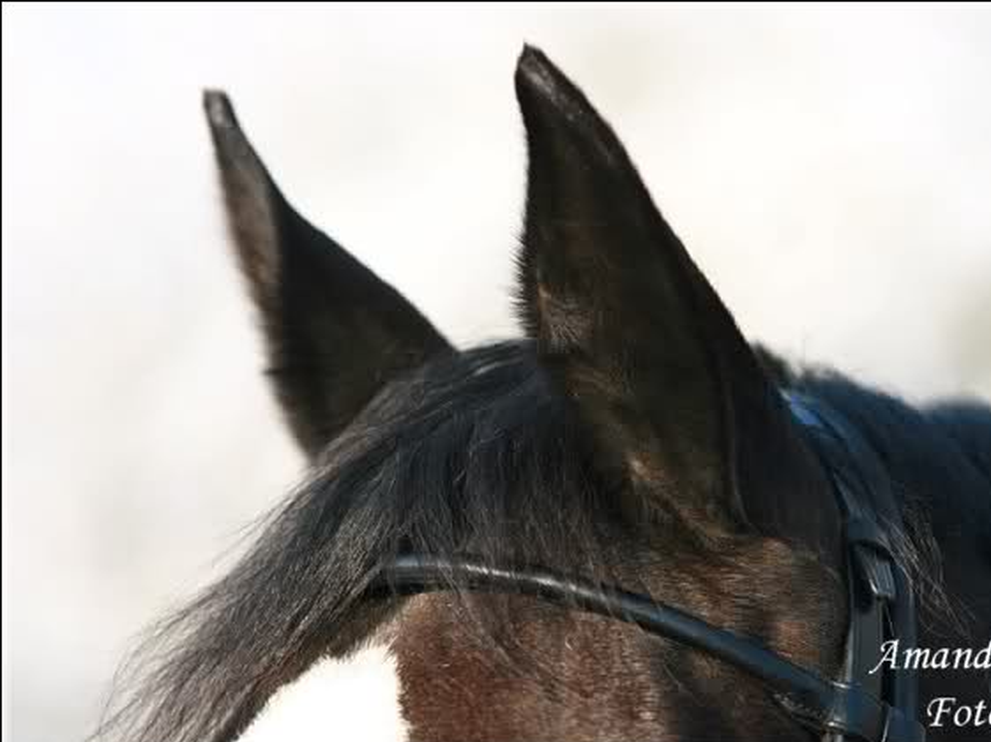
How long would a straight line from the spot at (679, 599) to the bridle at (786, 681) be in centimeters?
Looks like 5.1 cm.
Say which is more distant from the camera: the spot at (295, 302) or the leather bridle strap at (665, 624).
The spot at (295, 302) is farther.
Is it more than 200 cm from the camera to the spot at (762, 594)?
No.
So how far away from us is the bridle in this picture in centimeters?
That's 79.9 cm.
